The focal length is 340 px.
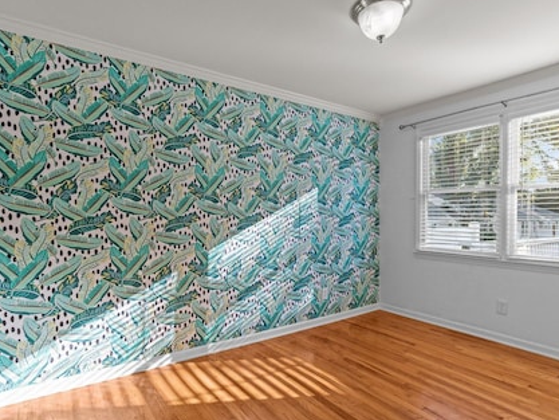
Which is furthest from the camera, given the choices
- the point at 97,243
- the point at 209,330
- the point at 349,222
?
the point at 349,222

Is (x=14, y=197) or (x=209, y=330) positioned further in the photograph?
(x=209, y=330)

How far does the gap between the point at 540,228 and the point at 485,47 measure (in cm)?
168

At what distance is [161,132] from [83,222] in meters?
0.92

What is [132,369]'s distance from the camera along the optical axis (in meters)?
2.66

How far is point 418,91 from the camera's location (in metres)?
3.65

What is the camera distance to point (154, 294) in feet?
9.02

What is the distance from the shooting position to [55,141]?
2.35m

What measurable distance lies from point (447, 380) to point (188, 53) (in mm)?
3203

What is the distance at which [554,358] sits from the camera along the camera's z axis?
2.98 m

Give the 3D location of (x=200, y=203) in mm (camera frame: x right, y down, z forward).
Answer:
(-698, -54, 2995)

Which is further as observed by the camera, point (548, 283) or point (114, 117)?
point (548, 283)

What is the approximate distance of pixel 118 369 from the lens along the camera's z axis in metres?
2.60

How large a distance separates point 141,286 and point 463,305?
3.23 metres

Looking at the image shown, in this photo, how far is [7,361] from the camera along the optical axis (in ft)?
7.12

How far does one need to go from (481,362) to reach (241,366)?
79.0 inches

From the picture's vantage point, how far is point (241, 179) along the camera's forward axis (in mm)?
3254

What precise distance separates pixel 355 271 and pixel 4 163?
3.59 meters

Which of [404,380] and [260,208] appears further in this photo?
[260,208]

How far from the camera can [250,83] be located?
3.32 m

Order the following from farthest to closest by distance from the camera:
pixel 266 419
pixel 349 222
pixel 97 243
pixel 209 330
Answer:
pixel 349 222 > pixel 209 330 > pixel 97 243 > pixel 266 419

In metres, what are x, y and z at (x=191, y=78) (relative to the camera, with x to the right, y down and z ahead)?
(-0.77, -1.12, 2.96)

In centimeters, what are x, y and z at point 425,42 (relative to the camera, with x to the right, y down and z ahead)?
(108, -124, 260)
